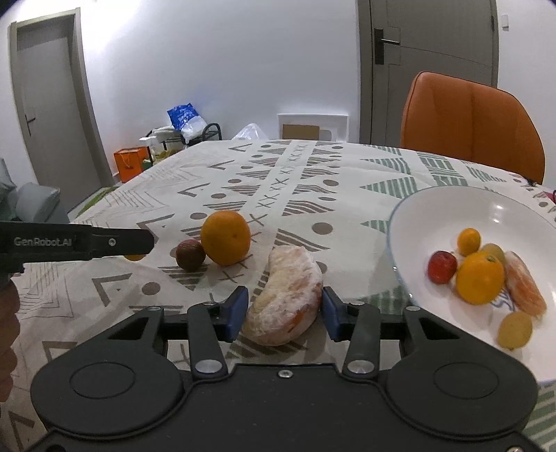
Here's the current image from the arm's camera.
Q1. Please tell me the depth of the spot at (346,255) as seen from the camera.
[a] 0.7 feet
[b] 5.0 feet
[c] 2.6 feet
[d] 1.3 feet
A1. a

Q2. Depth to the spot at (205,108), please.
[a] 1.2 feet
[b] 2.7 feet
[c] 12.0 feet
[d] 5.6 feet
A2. d

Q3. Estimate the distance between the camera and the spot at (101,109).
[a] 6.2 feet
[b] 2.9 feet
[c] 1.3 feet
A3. a

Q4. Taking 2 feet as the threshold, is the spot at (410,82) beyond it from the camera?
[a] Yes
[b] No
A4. a

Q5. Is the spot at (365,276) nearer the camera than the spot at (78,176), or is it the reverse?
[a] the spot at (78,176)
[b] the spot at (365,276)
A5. b

